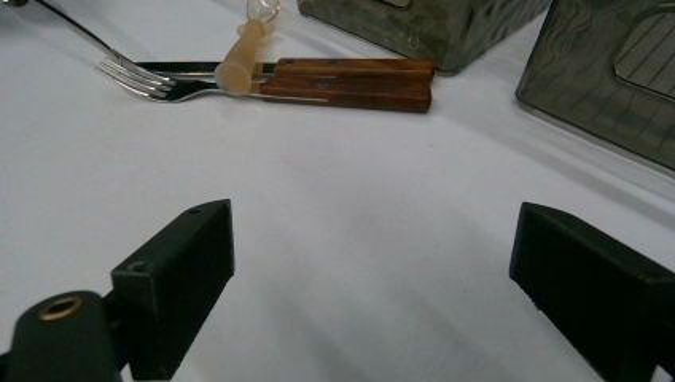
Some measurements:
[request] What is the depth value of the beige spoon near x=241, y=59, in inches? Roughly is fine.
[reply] 8 in from the camera.
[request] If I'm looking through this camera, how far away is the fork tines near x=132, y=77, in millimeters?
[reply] Estimated at 241 mm.
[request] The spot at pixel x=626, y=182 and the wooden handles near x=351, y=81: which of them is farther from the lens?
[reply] It's the wooden handles near x=351, y=81.
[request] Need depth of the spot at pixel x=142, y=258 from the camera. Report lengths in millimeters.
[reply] Looks like 62 mm.
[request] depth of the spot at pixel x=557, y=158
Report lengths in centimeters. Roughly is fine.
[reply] 17 cm or so.
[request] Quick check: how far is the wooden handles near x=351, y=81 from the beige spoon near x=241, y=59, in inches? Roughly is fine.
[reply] Just about 3 in.
